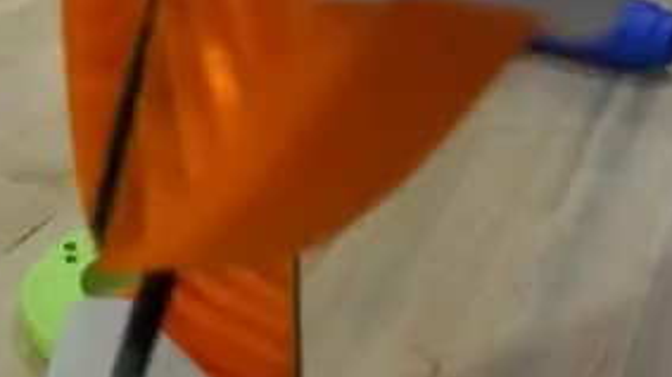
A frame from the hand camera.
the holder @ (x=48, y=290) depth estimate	14.6in
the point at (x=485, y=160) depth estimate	19.9in
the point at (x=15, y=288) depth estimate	15.6in
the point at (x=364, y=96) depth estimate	3.5in
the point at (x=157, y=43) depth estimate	4.3in
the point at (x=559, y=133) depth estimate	21.0in
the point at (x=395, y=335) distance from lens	15.3in
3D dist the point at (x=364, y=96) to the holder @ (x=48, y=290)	12.4in
